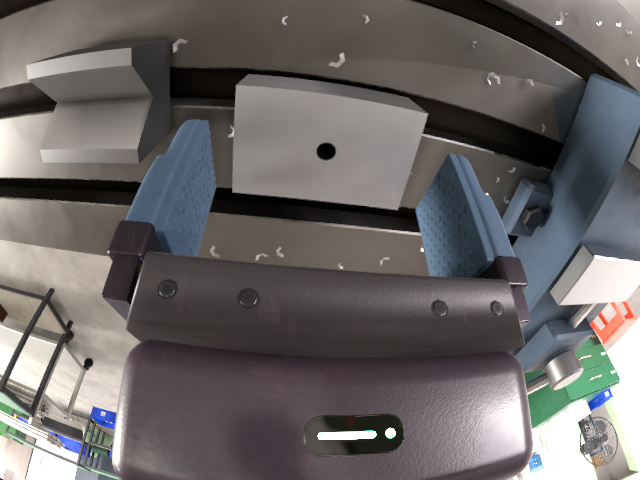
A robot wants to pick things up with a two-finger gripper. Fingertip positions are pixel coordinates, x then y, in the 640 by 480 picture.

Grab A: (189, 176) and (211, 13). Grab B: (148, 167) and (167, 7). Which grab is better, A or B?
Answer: B

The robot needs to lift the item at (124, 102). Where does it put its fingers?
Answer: [[132, 9], [142, 167]]

